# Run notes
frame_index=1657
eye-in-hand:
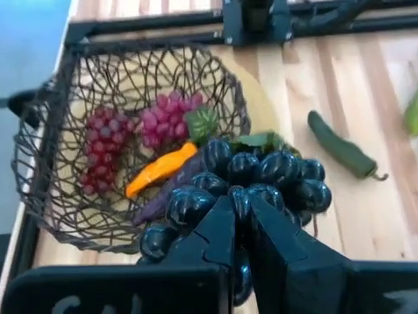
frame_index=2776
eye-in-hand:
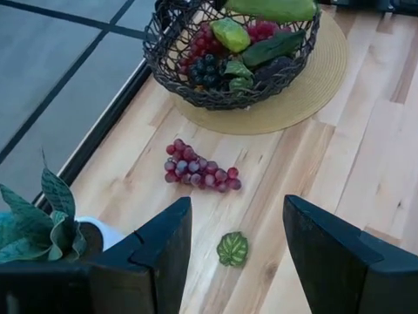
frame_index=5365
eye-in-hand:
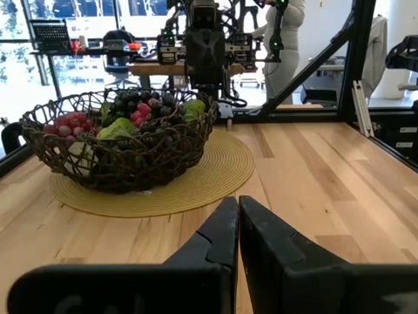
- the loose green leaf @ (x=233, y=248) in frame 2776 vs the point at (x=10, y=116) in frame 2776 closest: the loose green leaf @ (x=233, y=248) in frame 2776
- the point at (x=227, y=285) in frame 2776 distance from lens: 16 inches
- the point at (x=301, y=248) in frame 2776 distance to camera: 3 inches
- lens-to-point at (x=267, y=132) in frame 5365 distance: 27 inches
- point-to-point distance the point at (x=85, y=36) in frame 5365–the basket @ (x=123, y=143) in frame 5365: 164 inches
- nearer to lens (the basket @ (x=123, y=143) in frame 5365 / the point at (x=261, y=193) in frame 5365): the basket @ (x=123, y=143) in frame 5365
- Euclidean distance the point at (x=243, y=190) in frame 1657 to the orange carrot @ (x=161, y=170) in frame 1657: 12 inches
